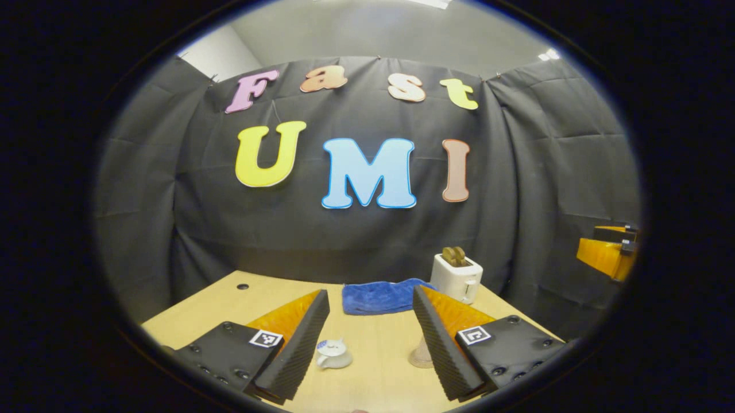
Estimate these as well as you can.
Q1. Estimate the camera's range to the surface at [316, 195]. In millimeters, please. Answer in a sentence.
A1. The range from the camera to the surface at [316, 195] is 709 mm.

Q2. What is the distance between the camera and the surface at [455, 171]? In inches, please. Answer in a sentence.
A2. The camera sees the surface at [455, 171] at a depth of 28.5 in.

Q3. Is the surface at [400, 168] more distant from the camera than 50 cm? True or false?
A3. true

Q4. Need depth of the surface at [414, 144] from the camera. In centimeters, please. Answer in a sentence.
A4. The surface at [414, 144] has a depth from the camera of 71.0 cm.

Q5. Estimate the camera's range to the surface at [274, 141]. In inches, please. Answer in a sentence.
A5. The estimated depth of the surface at [274, 141] from the camera is 26.7 in.

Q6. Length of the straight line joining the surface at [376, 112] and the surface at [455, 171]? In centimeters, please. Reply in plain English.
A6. Straight-line distance, the surface at [376, 112] to the surface at [455, 171]: 45.8 cm.

